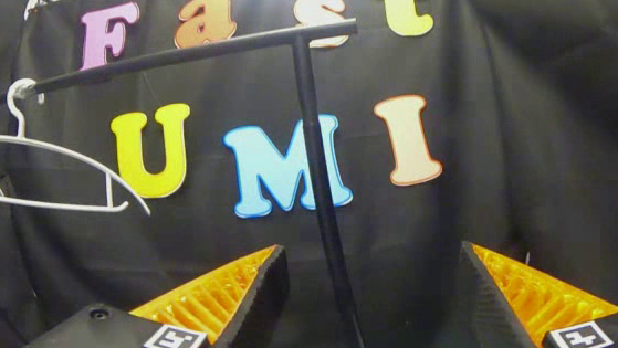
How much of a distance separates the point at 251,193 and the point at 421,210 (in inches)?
19.92

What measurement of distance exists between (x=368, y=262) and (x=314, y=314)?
0.253 meters

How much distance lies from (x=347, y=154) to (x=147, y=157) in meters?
0.628

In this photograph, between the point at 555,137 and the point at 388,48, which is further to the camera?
the point at 388,48

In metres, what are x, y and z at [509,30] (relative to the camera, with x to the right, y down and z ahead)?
(0.599, -0.474, 0.859)

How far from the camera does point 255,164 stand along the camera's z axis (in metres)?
1.040

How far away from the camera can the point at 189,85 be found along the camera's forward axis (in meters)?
1.066

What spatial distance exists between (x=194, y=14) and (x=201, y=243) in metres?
0.872

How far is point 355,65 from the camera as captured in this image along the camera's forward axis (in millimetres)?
1087

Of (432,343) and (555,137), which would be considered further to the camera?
(432,343)

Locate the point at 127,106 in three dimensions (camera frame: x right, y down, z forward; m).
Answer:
(-0.625, -0.219, 1.079)

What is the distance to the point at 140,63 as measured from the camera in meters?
0.350

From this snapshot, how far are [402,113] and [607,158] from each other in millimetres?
629

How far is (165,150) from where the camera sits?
1044 mm

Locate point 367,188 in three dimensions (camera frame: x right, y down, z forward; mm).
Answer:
(172, 51, 1048)

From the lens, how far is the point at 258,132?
1049 mm

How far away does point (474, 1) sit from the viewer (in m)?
0.999

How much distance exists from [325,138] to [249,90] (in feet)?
0.959

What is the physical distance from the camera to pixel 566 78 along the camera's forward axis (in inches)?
25.98

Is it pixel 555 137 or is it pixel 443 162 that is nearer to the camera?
pixel 555 137

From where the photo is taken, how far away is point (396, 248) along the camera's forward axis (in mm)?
1040
